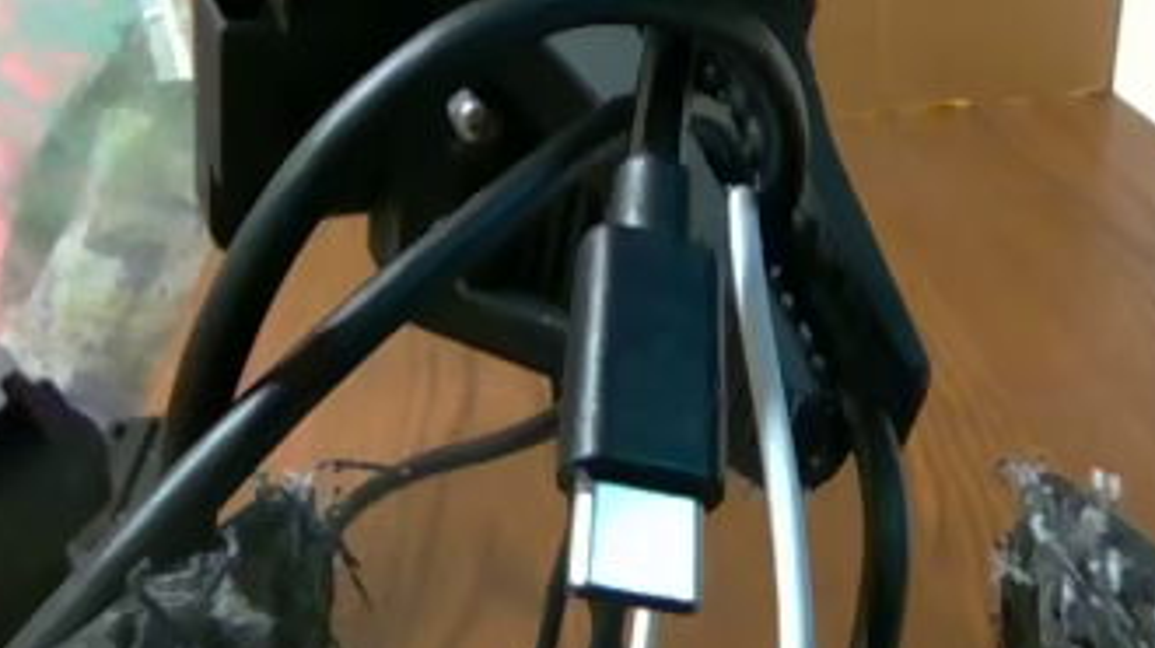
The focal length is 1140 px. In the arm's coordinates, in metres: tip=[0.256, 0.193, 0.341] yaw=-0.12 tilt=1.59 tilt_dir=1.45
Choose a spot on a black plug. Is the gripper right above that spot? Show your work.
Black plug: at (642, 373)
Where the gripper would land: (635, 596)
Error right in the picture ~ 0.001 m
Error up in the picture ~ 0.017 m
Picture right, in the arm's axes = (cos(yaw), sin(yaw)) = (cos(-0.12), sin(-0.12)) = (0.993, -0.120)
Picture up, in the arm's axes = (-sin(yaw), cos(yaw)) = (0.120, 0.993)
Move = error right * picture right + error up * picture up = 0.001 * (0.993, -0.120) + 0.017 * (0.120, 0.993) = (0.003, 0.017) m
Goal = tip + move = (0.256, 0.193) + (0.003, 0.017) = (0.259, 0.210) m
Length of the move = sqrt(0.003**2 + 0.017**2) = 0.017 m
Lined up (within 0.02 m)? 0.017 < 0.02, so yes
